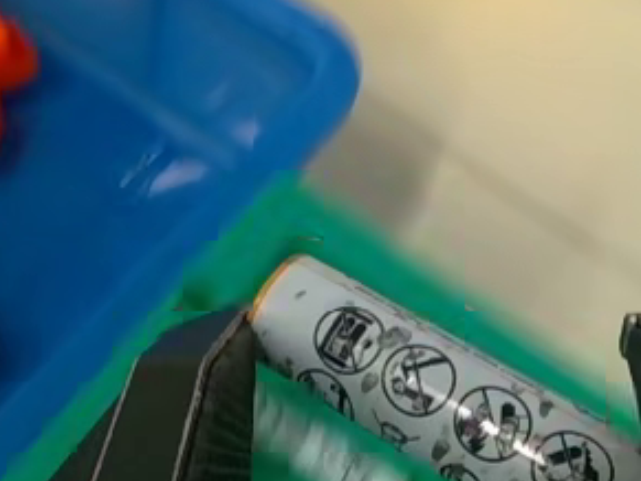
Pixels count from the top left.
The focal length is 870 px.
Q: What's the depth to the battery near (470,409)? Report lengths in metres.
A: 0.089 m.
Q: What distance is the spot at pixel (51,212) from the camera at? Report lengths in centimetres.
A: 23.3 cm.
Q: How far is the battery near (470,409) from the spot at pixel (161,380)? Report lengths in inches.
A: 1.3 in.
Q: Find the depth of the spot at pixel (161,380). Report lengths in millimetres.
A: 77 mm.
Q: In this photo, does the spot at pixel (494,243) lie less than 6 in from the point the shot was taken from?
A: No.
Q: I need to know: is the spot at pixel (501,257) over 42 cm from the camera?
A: No.
